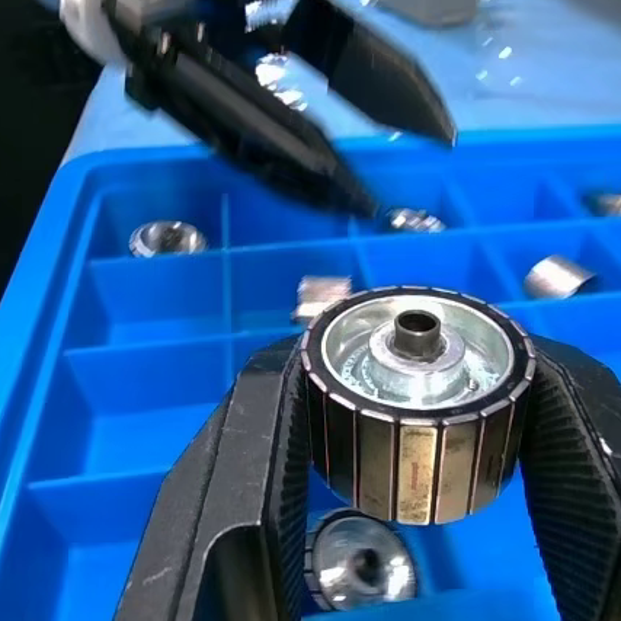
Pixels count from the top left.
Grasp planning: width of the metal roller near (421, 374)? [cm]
3.0 cm
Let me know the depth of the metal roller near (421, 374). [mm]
79 mm
